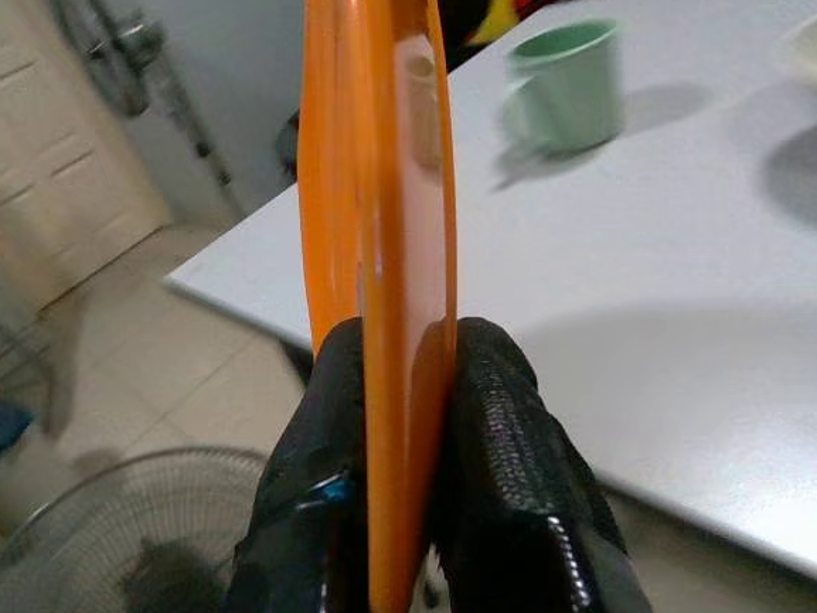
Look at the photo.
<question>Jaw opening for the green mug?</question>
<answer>Maybe 85 mm.</answer>
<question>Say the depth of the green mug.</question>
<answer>The camera is 411 mm from the green mug.</answer>
